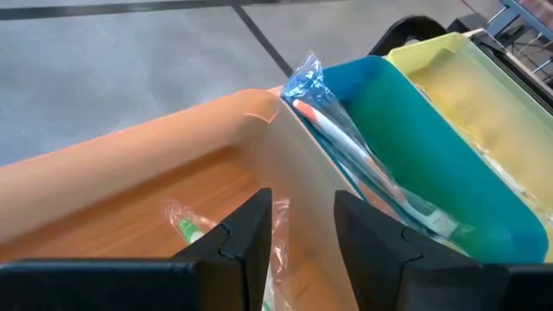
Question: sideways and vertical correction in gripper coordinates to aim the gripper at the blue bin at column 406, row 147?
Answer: 105 mm to the right and 22 mm down

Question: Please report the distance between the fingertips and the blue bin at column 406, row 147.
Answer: 179 mm

